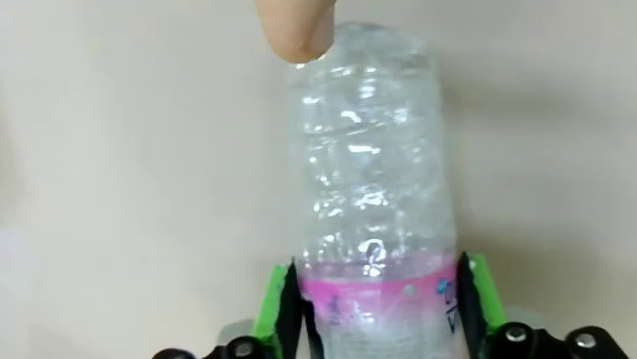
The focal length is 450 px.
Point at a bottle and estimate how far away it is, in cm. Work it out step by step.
Position in the image: (376, 260)
Edges: (304, 232), (452, 224)
Apparent size = √((452 - 304)² + (232 - 224)²) = 148 px
Real size ≈ 4.6 cm
Depth = focal length · real size / apparent size = 450 · 4.6 / 148 = 14.0 cm
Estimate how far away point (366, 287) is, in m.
0.128
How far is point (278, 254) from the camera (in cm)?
18.9
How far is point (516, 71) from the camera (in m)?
0.169
